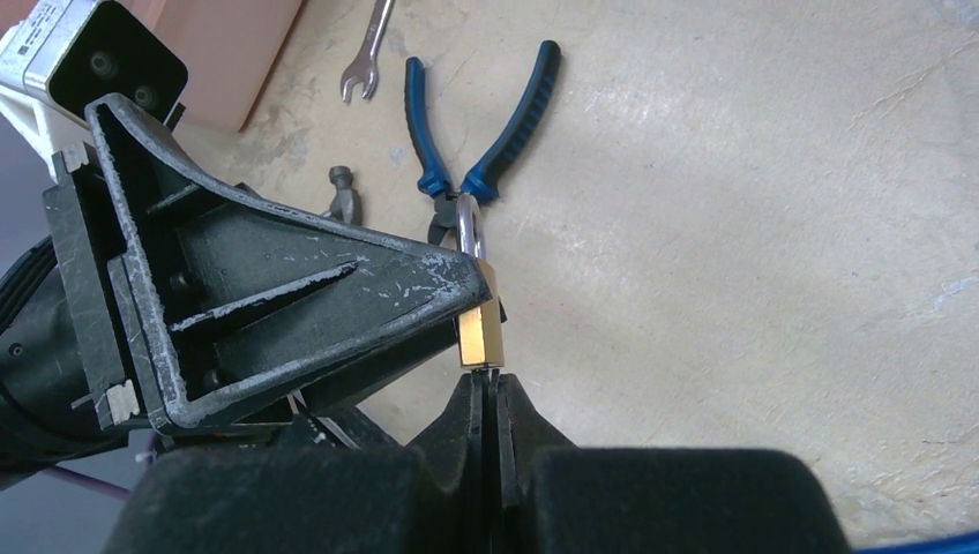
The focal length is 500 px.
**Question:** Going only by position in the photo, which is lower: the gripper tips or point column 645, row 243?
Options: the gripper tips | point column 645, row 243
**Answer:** the gripper tips

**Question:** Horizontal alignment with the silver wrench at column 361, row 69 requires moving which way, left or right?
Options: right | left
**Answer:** left

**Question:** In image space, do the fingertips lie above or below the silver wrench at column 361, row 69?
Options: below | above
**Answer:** below

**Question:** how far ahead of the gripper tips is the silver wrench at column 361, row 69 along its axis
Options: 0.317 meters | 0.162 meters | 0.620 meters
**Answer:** 0.317 meters

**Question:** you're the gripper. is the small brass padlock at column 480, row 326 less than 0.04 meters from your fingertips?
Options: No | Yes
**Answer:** Yes

